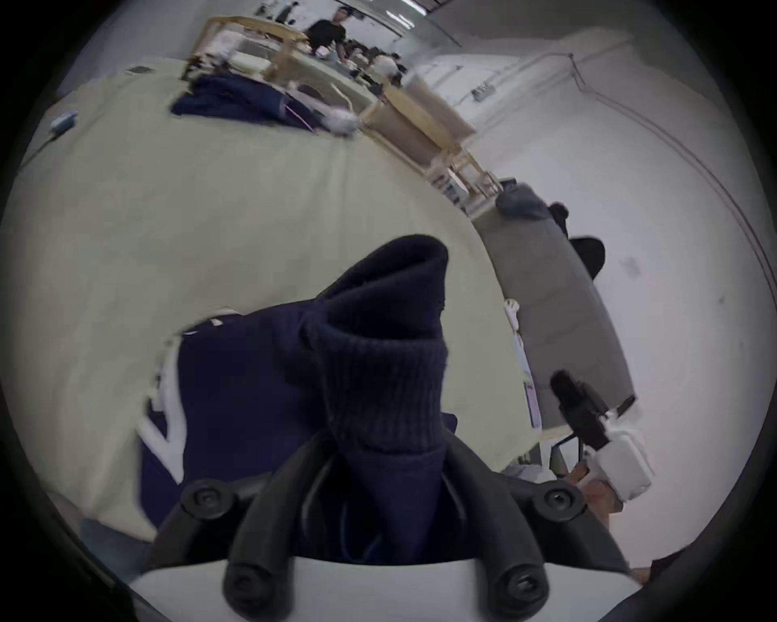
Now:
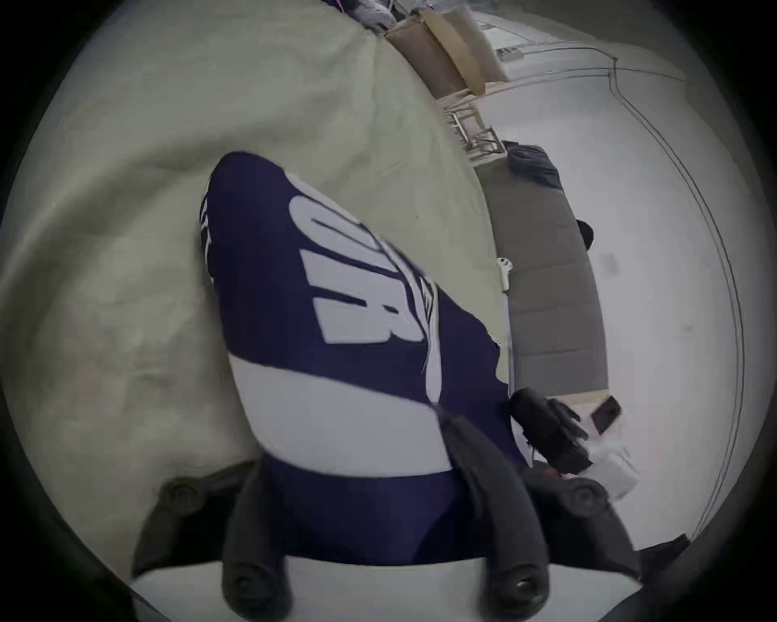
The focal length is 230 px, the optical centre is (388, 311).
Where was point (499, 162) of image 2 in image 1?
[492, 210]
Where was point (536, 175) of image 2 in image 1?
[523, 213]
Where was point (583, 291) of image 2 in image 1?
[589, 310]
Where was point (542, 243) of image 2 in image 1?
[542, 276]
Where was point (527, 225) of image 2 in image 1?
[526, 263]
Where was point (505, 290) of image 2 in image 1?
[517, 330]
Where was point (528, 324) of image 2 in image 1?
[544, 356]
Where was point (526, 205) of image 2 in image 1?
[522, 244]
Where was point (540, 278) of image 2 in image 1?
[547, 310]
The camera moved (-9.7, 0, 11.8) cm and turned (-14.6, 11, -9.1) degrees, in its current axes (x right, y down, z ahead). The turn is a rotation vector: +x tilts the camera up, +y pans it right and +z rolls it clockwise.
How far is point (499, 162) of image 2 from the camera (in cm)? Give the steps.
In image 1: (492, 210)
Lens distortion: too large to triangulate
Estimated depth ≈ 91.1 cm
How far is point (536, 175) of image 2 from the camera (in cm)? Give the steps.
In image 1: (523, 213)
Lens distortion: too large to triangulate
Estimated depth ≈ 76.6 cm
